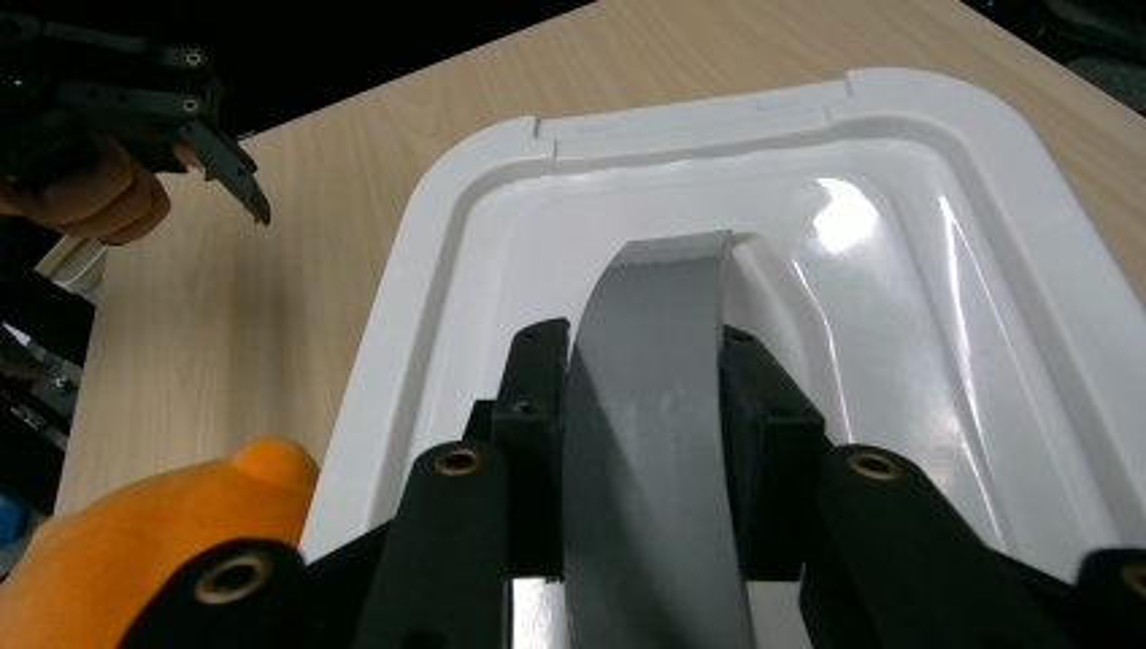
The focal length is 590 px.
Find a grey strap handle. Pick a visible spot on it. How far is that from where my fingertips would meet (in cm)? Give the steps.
Where the fingertips would meet: pixel (619, 369), depth ≈ 11.2 cm
Grey strap handle: pixel (663, 296), depth ≈ 9.1 cm
Forward = object depth - fingertip depth = 9.1 - 11.2 = -2.1 cm
Right of the fingertips ≈ 0.5 cm
Down from the fingertips ≈ -1.3 cm
Straight-line distance = √(forward² + right² + down²) = √((-2.1)² + 0.5² + (-1.3)²) = 2.5 cm
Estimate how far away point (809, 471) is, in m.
0.070
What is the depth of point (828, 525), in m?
0.061
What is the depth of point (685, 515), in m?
0.071
